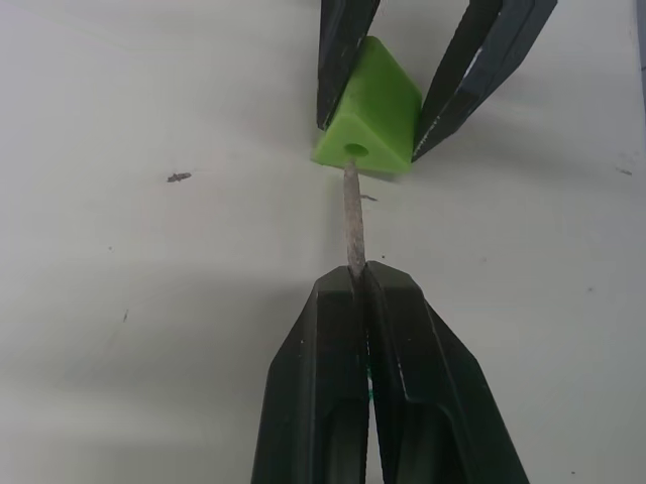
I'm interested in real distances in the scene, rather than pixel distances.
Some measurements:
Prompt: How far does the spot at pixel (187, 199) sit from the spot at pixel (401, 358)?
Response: About 9 cm apart.

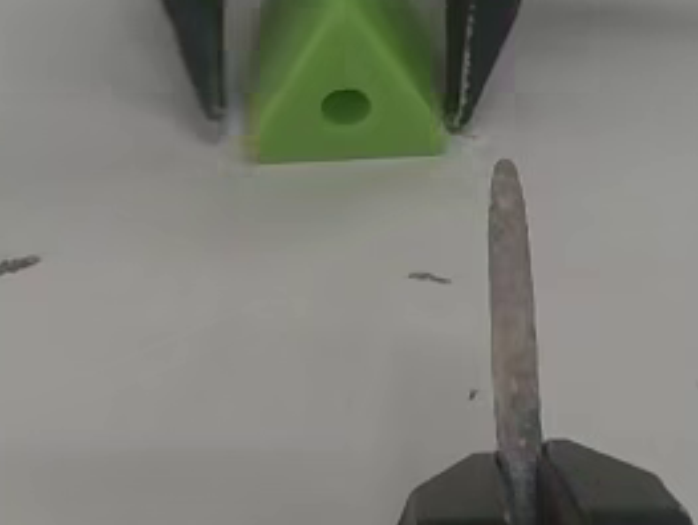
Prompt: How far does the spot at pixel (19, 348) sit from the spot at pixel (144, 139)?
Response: About 5 cm apart.

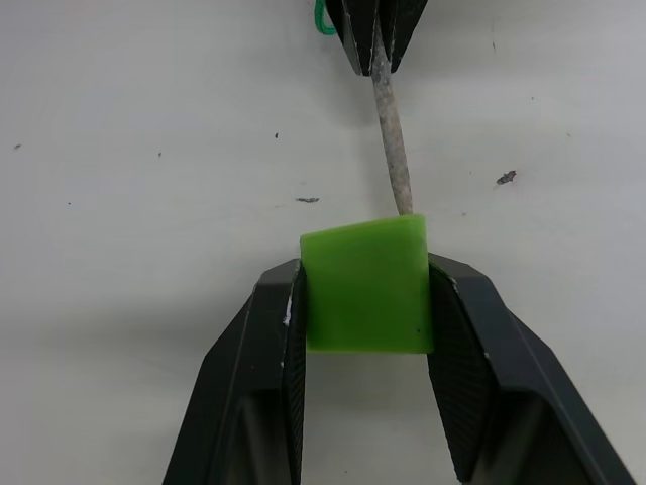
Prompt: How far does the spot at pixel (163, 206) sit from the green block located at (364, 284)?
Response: About 6 cm apart.

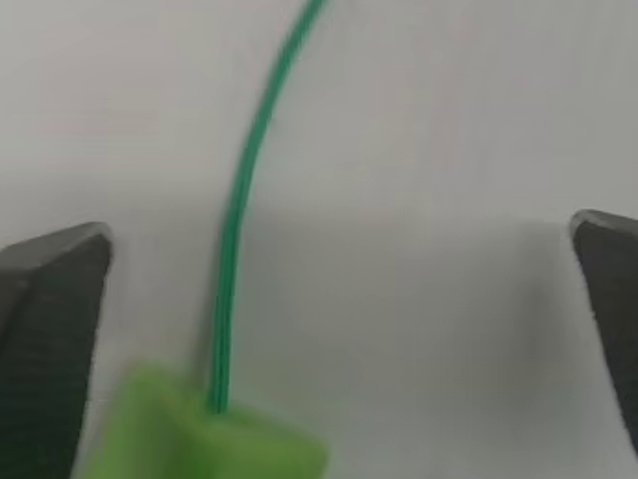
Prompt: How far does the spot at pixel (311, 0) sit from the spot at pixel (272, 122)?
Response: About 2 cm apart.

